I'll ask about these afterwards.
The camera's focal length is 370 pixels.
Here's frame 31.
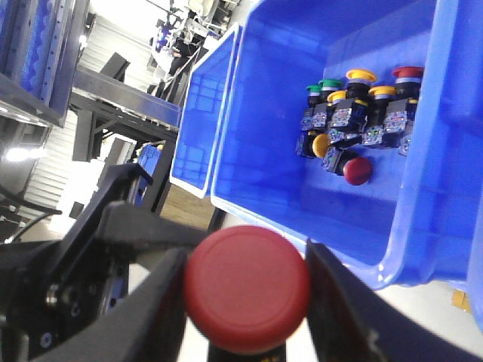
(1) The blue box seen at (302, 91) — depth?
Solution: 65.8 cm
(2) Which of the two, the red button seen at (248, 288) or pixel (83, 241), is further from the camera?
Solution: pixel (83, 241)
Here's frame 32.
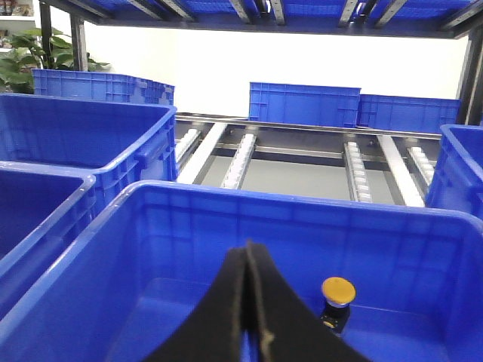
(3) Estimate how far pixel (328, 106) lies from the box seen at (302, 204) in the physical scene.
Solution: 98.0 cm
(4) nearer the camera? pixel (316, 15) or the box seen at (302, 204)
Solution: the box seen at (302, 204)
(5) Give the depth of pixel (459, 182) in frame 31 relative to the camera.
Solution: 22.3 cm
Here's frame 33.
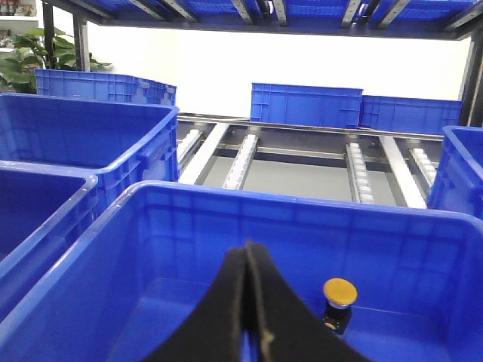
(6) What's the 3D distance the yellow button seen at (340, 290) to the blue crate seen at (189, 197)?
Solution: 21.4 cm
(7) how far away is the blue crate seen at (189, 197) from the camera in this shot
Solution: 47.2 cm
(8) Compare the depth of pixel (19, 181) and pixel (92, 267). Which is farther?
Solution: pixel (19, 181)
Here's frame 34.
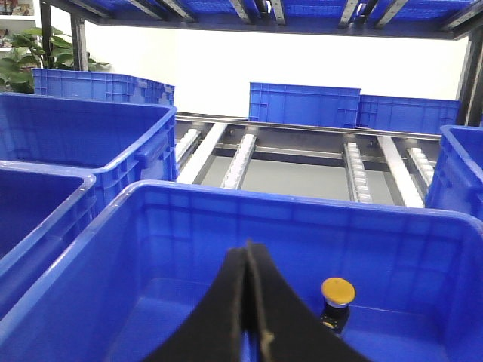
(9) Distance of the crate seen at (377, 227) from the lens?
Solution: 44.3 cm
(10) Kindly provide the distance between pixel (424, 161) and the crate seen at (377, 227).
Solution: 58.7 cm
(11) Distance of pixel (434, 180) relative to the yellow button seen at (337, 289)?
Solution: 39.7 cm
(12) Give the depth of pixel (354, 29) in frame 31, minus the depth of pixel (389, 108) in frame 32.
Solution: -99.4 cm
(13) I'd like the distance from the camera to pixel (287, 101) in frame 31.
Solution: 65.0 cm
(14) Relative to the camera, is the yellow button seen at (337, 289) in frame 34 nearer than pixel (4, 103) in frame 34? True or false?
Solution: true
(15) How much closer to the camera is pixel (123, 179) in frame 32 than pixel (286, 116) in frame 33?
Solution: 83.4 cm
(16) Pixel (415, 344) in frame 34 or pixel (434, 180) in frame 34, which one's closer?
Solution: pixel (415, 344) in frame 34
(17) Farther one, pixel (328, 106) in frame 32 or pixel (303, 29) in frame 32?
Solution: pixel (303, 29) in frame 32
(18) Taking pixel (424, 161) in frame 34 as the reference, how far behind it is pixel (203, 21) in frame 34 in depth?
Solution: 91.9 cm
